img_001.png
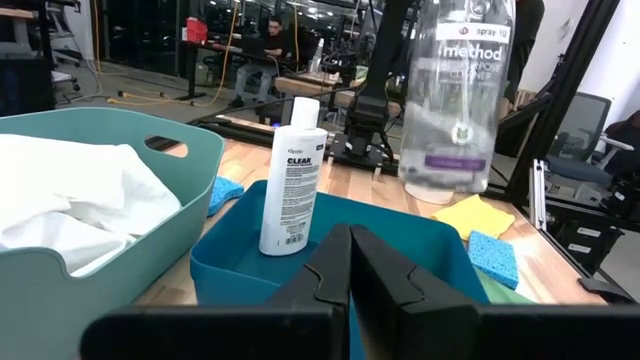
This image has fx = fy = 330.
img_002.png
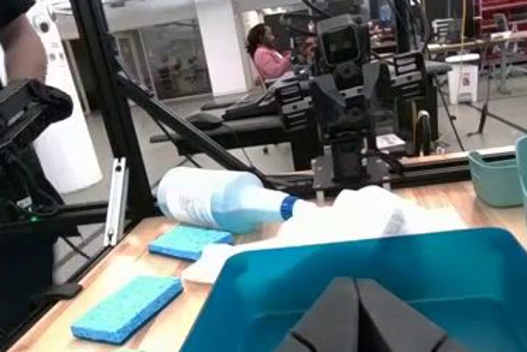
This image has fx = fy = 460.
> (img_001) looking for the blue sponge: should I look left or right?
right
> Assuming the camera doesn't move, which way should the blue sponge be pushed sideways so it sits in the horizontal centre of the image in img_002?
right
